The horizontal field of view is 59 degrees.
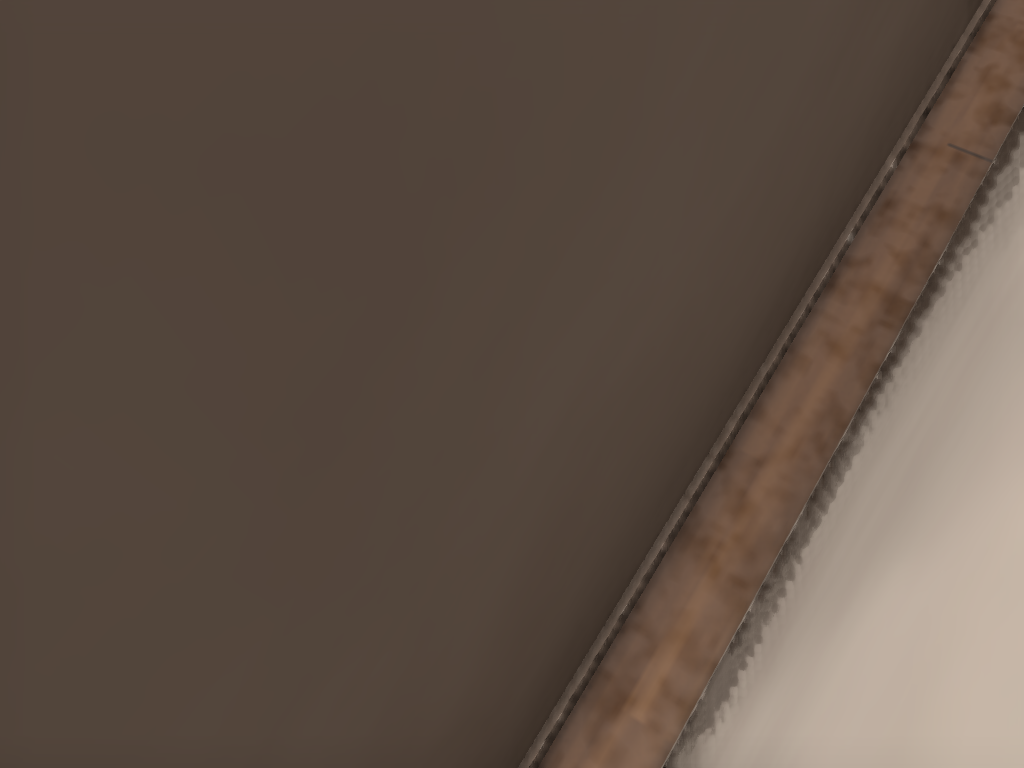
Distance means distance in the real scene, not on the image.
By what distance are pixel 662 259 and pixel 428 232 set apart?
0.228 meters

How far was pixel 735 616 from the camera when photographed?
1.097m

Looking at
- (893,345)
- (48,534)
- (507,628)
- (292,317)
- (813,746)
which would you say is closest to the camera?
(48,534)

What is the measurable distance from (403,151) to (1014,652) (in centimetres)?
13.8

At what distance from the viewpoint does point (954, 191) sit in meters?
1.359

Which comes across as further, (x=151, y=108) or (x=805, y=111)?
(x=805, y=111)

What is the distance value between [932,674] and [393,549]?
0.186 m

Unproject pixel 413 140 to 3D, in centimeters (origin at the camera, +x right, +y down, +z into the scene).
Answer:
(-2.0, -5.0, 18.6)

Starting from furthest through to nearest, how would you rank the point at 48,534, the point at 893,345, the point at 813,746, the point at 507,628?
1. the point at 893,345
2. the point at 507,628
3. the point at 813,746
4. the point at 48,534

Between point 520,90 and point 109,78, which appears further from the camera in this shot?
point 520,90

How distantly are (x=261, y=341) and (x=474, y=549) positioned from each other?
0.733ft

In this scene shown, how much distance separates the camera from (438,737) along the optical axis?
507mm

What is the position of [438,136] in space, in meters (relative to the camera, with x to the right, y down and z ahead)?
(-0.016, -0.053, 0.193)

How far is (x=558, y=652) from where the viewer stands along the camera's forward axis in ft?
2.555

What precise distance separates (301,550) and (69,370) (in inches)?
4.33

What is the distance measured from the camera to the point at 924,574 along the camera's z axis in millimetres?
188

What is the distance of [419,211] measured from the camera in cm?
20.2

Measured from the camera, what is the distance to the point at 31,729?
17.0cm

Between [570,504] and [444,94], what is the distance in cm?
35.2

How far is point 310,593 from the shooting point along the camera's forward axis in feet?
0.829

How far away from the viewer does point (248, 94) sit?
13.9 cm

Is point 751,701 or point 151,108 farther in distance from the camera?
point 751,701

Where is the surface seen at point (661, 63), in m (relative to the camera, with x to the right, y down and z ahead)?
(0.048, -0.104, 0.291)
